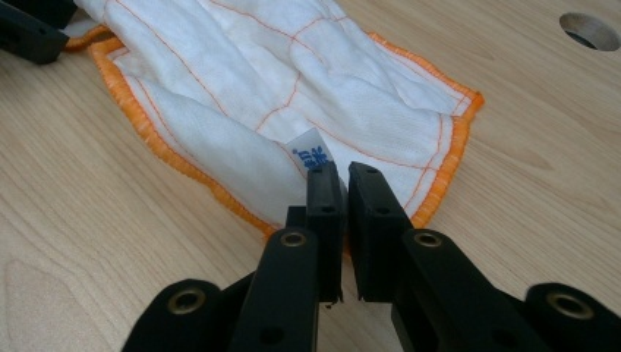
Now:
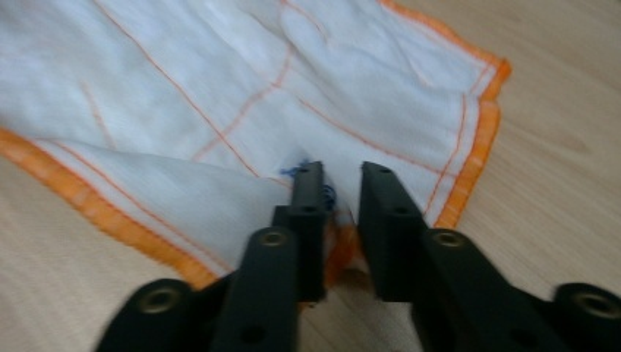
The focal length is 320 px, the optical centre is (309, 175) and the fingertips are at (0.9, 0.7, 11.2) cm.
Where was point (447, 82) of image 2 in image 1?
[429, 108]
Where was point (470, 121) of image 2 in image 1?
[447, 129]
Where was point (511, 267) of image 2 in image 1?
[487, 263]
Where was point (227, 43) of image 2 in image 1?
[251, 66]
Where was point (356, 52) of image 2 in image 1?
[354, 78]
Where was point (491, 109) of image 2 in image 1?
[462, 121]
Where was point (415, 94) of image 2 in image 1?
[403, 110]
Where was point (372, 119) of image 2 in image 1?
[367, 131]
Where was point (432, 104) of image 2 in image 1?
[417, 118]
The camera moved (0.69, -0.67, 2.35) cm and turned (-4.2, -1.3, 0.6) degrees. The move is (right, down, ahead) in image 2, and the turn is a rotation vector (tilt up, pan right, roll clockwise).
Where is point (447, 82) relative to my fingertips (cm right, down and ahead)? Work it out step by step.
Match in image 1: (429, 108)
Lens distortion: small
Without the rotation = (429, 108) rotated by (4.2, 1.3, -0.6) degrees = (439, 81)
Parallax in x = 439 - 447 = -8 px, too small to triangulate
Depth: about 16.4 cm
Right of the camera = (x - centre x) * depth / focal length = (447 - 309) * 16.4 / 320 = 7.1 cm
Down from the camera = (y - centre y) * depth / focal length = (82 - 175) * 16.4 / 320 = -4.8 cm
Offset = (right, down, depth) - fingertips = (7.1, -4.8, 16.4) - (0.9, 0.7, 11.2) = (6.2, -5.5, 5.2) cm
Between the fingers? no
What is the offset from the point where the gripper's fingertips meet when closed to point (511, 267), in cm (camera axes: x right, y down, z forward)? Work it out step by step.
Match in image 1: (487, 263)
Lens distortion: small
Without the rotation = (487, 263) rotated by (4.2, 1.3, -0.6) degrees = (494, 237)
Parallax in y = 237 - 267 = -30 px
Pixels from centre = 237 - 175 = 62 px
Depth = (focal length * move down - pixels from centre * move ahead) / parallax = (320 * (-0.67) - 62 * 2.35) / (-30) = (-214.4 - 145.7) / (-30) = -360.1 / (-30) = 12.0 cm
Right of the camera = (x - centre x) * depth / focal length = (511 - 309) * 12.0 / 320 = 7.6 cm
Down from the camera = (y - centre y) * depth / focal length = (267 - 175) * 12.0 / 320 = 3.5 cm
Offset = (right, down, depth) - fingertips = (7.6, 3.5, 12.0) - (0.9, 0.7, 11.2) = (6.7, 2.8, 0.8) cm
Between the fingers? no
